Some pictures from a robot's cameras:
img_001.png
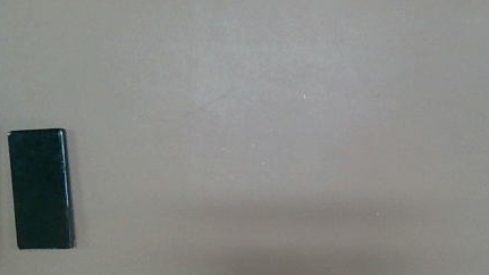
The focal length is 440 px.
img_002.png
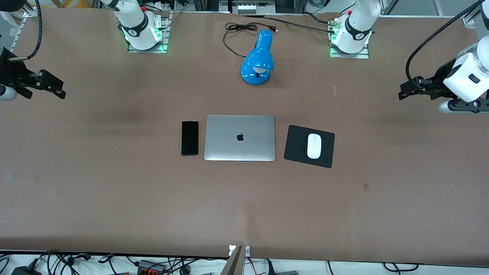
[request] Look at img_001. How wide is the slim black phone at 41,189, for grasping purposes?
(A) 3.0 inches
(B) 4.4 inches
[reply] (A)
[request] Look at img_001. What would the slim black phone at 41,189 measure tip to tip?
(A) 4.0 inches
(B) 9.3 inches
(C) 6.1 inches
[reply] (C)
